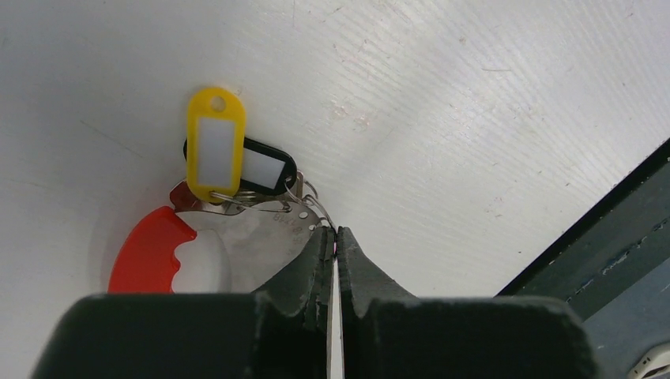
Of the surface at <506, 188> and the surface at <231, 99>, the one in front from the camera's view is the surface at <231, 99>.
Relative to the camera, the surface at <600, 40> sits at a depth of 16 centimetres.
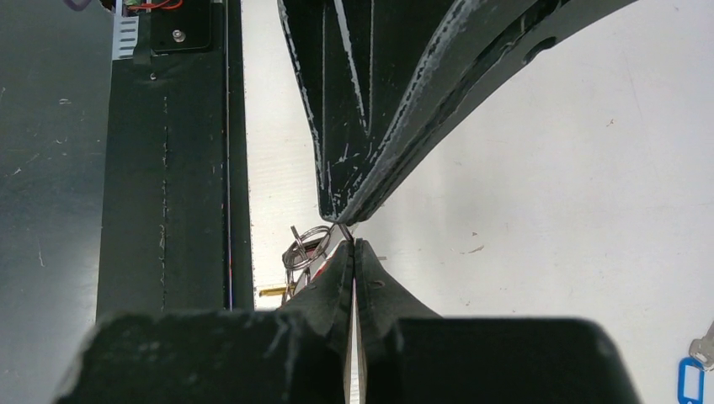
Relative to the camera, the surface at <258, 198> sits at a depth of 39 centimetres.
